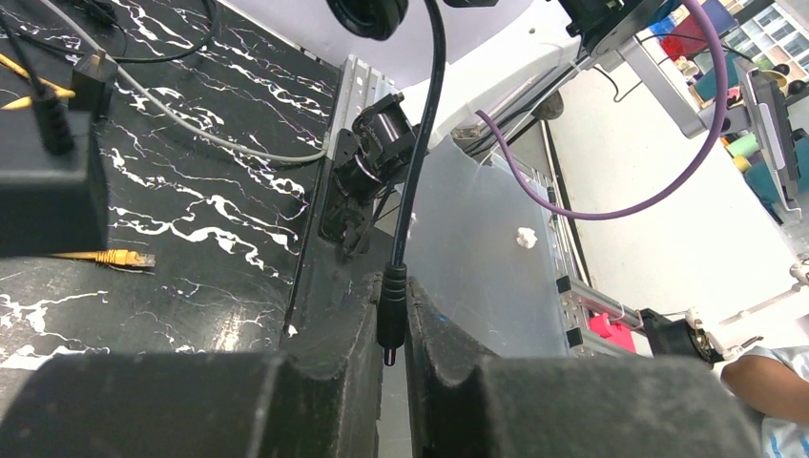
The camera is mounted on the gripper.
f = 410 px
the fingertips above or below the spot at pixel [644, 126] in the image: Below
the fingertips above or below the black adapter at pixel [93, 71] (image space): Below
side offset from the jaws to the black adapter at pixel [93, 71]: Left by 27.2 cm
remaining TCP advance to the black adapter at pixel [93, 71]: 26.6 cm
